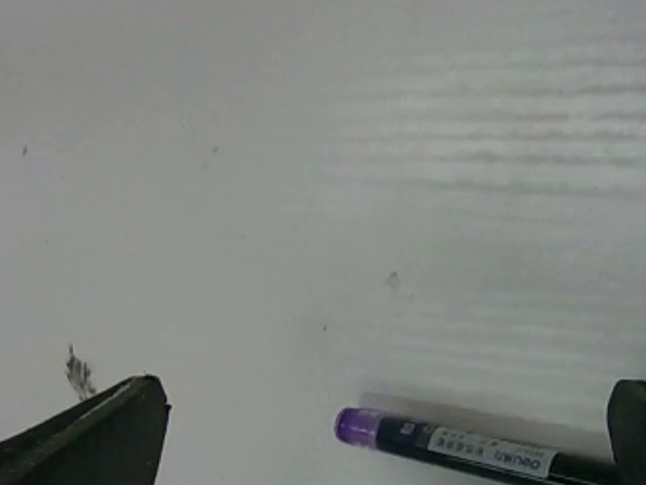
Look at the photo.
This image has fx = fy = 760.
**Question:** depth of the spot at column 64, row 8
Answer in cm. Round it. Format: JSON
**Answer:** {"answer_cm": 27}

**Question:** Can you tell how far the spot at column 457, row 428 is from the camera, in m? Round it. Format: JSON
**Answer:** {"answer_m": 0.17}

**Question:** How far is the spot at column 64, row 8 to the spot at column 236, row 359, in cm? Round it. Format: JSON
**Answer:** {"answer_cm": 14}

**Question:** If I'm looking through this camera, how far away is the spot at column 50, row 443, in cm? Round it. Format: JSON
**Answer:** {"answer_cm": 11}

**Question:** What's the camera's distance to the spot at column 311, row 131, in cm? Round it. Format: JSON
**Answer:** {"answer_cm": 20}

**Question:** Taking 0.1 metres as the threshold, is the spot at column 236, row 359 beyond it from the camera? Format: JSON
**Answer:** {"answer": true}

